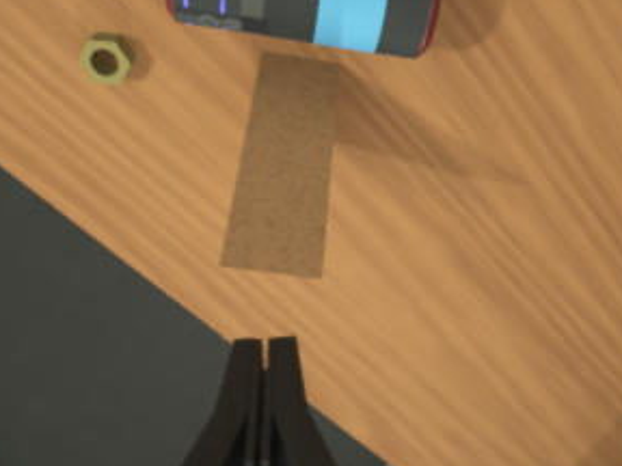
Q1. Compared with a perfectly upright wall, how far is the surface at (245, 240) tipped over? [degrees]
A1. approx. 17 degrees

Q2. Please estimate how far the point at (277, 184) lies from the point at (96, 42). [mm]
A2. approx. 141 mm

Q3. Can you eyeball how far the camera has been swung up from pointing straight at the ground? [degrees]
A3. approx. 36 degrees

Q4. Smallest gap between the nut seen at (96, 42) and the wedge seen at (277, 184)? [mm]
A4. approx. 72 mm

